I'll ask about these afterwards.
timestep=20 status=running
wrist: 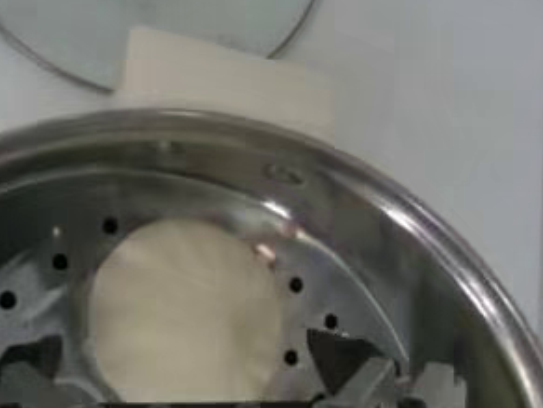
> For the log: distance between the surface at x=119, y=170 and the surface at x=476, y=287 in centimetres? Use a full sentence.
The segment joining the surface at x=119, y=170 and the surface at x=476, y=287 has a length of 14.8 cm.
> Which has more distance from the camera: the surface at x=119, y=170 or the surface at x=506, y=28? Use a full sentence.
Measured from the camera, the farther of the surface at x=506, y=28 and the surface at x=119, y=170 is the surface at x=506, y=28.
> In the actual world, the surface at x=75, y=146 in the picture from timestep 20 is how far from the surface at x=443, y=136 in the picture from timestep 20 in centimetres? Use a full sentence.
The real-world distance between the surface at x=75, y=146 in the picture from timestep 20 and the surface at x=443, y=136 in the picture from timestep 20 is approximately 35.6 cm.
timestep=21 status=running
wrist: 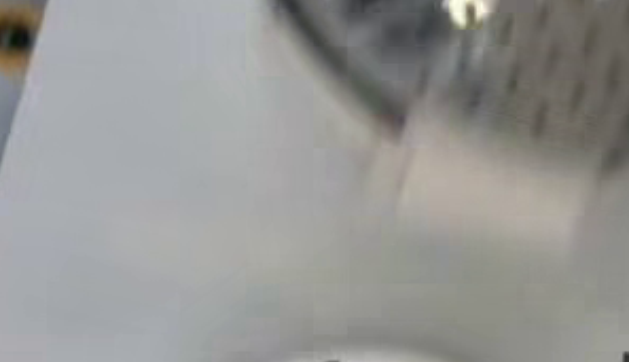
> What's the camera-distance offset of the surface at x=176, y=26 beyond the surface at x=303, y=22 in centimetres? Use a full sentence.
Behind the surface at x=303, y=22, at a greater camera distance, sits the surface at x=176, y=26, by 15.9 cm.
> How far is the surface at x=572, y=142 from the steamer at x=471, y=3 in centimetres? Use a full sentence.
The direct distance between the surface at x=572, y=142 and the steamer at x=471, y=3 works out to 8.5 cm.
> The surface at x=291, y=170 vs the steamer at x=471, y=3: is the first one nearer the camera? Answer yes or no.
no
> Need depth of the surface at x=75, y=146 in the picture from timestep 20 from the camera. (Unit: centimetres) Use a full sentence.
The camera sees the surface at x=75, y=146 in the picture from timestep 20 at a depth of 21.4 cm.
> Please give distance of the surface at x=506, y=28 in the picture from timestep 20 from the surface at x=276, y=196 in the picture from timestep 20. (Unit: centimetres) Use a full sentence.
The direct distance between the surface at x=506, y=28 in the picture from timestep 20 and the surface at x=276, y=196 in the picture from timestep 20 works out to 37.2 cm.
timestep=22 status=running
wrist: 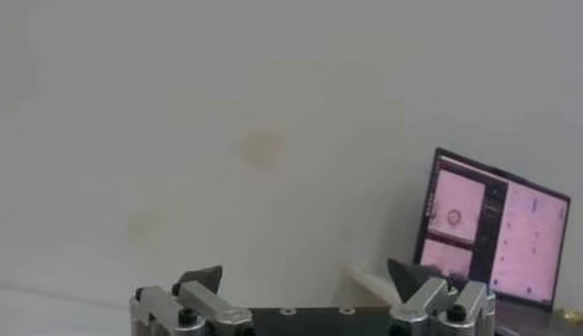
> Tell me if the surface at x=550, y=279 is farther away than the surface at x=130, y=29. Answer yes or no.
yes
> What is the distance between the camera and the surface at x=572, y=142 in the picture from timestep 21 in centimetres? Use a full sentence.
The distance between the lens and the surface at x=572, y=142 in the picture from timestep 21 is 32.5 cm.
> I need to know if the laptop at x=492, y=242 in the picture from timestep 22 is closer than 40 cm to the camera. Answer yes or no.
no
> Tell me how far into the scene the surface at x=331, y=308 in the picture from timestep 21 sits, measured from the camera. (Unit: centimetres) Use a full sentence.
The depth of the surface at x=331, y=308 in the picture from timestep 21 is 46.9 cm.
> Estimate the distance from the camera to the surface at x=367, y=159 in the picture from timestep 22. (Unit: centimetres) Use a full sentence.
The surface at x=367, y=159 in the picture from timestep 22 is at a depth of 81.3 cm.
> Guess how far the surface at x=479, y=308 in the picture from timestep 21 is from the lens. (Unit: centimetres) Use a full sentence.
The distance from the camera to the surface at x=479, y=308 in the picture from timestep 21 is 47.6 cm.
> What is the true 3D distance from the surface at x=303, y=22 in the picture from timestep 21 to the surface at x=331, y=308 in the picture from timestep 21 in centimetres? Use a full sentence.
Measured point to point, the surface at x=303, y=22 in the picture from timestep 21 and the surface at x=331, y=308 in the picture from timestep 21 are 21.5 cm apart.
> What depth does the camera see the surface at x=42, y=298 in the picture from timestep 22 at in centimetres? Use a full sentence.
The distance from the camera to the surface at x=42, y=298 in the picture from timestep 22 is 61.8 cm.
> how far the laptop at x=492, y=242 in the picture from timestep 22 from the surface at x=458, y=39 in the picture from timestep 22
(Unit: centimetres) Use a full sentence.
Taking depth into account, the laptop at x=492, y=242 in the picture from timestep 22 and the surface at x=458, y=39 in the picture from timestep 22 are 42.5 cm apart.
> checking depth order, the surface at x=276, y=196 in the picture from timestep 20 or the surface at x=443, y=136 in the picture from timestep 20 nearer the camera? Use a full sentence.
Checking the surface at x=276, y=196 in the picture from timestep 20 against the surface at x=443, y=136 in the picture from timestep 20, the one with less depth is the surface at x=276, y=196 in the picture from timestep 20.
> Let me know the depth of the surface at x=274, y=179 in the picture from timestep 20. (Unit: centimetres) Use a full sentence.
Measured from the camera, the surface at x=274, y=179 in the picture from timestep 20 is 25.5 cm away.
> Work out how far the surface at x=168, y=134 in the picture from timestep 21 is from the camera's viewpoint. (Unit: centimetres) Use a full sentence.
The camera sees the surface at x=168, y=134 in the picture from timestep 21 at a depth of 47.3 cm.
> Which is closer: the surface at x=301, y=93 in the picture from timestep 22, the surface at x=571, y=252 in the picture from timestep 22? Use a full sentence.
The surface at x=301, y=93 in the picture from timestep 22 and the surface at x=571, y=252 in the picture from timestep 22 differ in depth, and the closer of them is the surface at x=301, y=93 in the picture from timestep 22.
